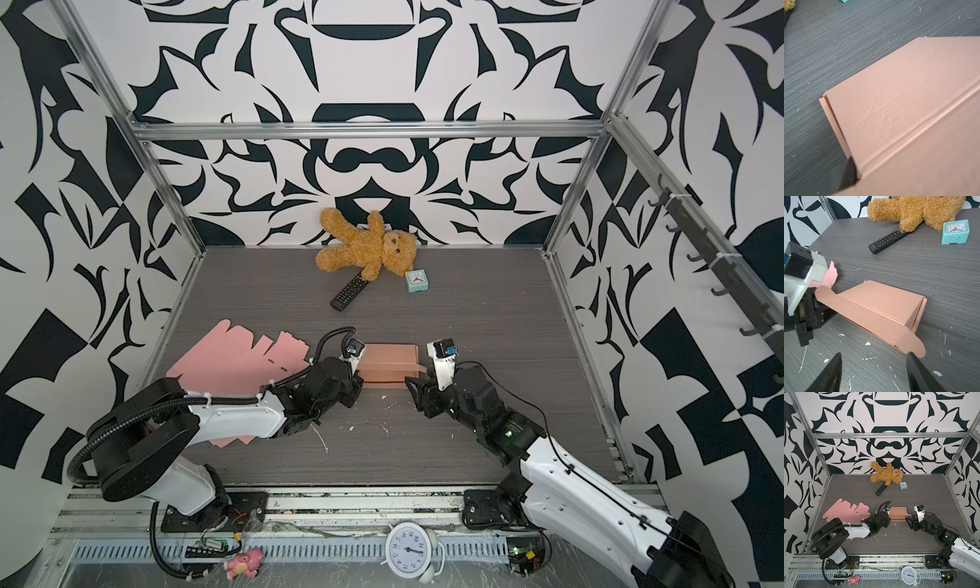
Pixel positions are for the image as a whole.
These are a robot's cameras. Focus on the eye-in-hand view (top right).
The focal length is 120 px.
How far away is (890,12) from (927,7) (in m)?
0.075

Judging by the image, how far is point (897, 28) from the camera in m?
0.241

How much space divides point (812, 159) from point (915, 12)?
11.96 inches

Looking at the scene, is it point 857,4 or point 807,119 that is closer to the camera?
point 807,119

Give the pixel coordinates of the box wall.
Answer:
[923,103]

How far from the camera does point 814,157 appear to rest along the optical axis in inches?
5.36

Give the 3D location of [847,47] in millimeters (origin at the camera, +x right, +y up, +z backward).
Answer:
(-63, 85, -212)

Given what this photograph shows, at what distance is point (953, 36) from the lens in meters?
0.241

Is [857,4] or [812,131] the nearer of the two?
[812,131]

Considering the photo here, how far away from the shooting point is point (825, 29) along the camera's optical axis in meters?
0.227

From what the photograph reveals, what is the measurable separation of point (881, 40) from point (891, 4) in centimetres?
10.4

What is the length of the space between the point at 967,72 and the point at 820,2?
328mm

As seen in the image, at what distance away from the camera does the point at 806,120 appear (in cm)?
15.2

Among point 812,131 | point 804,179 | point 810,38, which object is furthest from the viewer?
point 810,38

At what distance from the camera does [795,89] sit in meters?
0.169

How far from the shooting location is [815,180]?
0.128 m

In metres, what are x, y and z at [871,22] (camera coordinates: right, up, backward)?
(-0.022, 0.142, -0.244)

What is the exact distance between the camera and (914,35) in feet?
0.772
